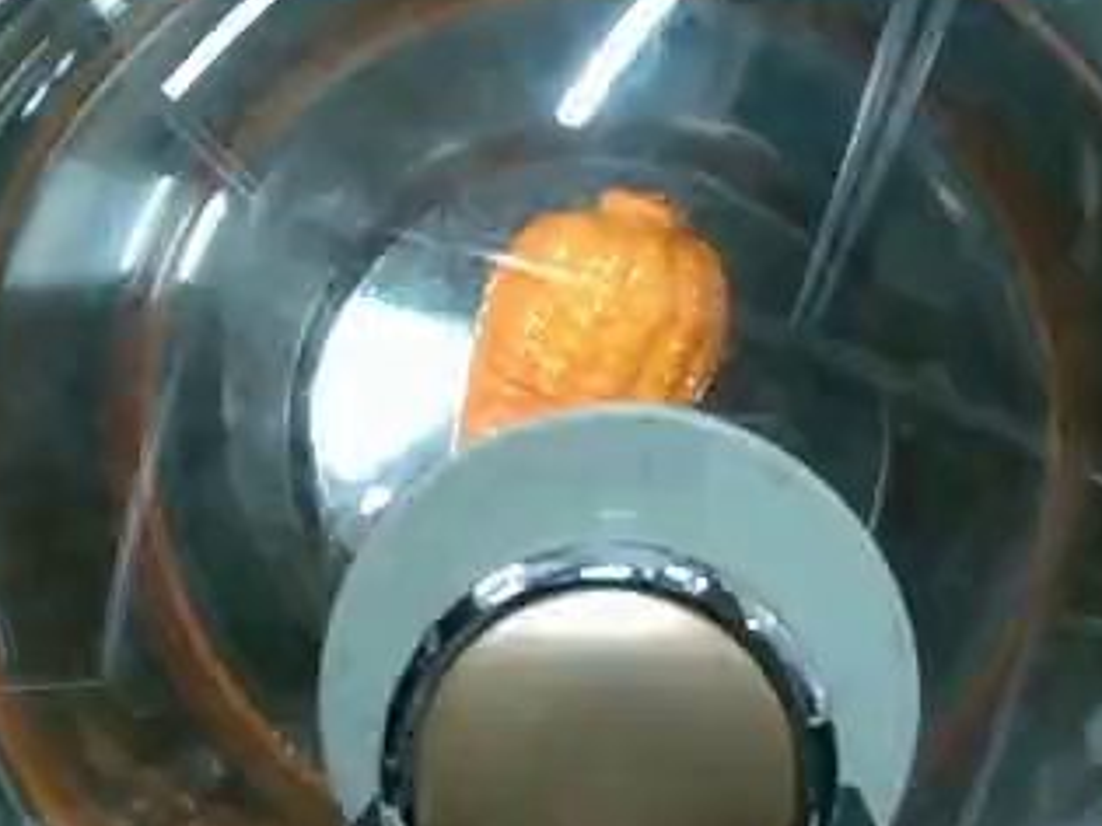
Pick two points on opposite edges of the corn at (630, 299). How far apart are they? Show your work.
True span ≈ 4.5 cm
Opposite edges: (478, 324), (727, 284)
Apparent span = √((727 − 478)² + (324 − 284)²) = 252 px
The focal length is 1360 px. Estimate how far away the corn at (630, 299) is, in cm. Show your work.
Distance = focal length × true span / apparent span = 1360 × 4.5 / 252 = 24.3 cm
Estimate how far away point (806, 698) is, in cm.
13.4
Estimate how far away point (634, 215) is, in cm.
23.9
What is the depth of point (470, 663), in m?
0.134
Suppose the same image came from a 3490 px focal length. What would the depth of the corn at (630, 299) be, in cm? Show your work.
Distance = focal length × true span / apparent span = 3490 × 4.5 / 252 = 62.3 cm
